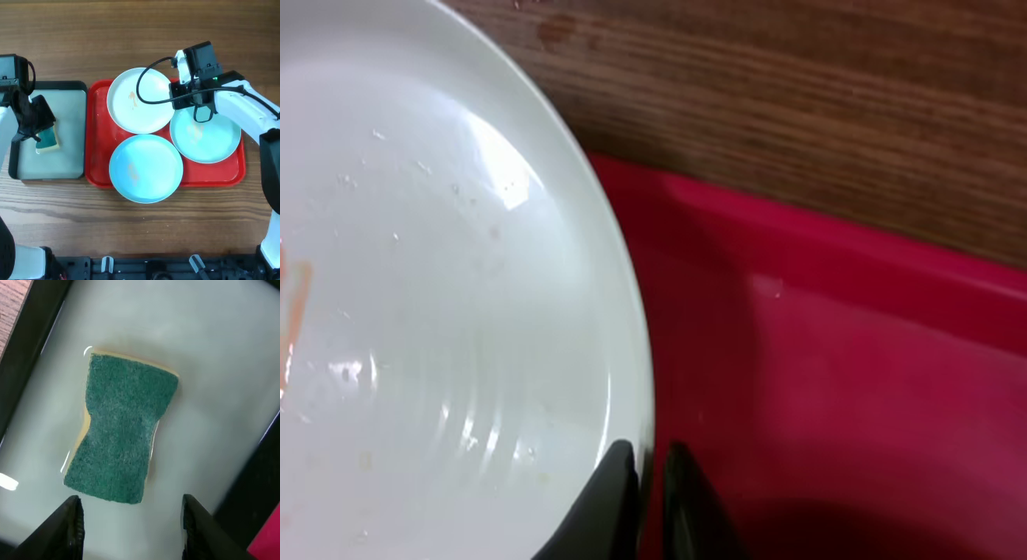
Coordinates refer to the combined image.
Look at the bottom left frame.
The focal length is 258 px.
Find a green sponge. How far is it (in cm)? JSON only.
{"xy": [119, 429], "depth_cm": 15.9}
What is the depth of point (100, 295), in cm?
16.6
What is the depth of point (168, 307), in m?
0.17
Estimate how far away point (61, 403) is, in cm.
18.1
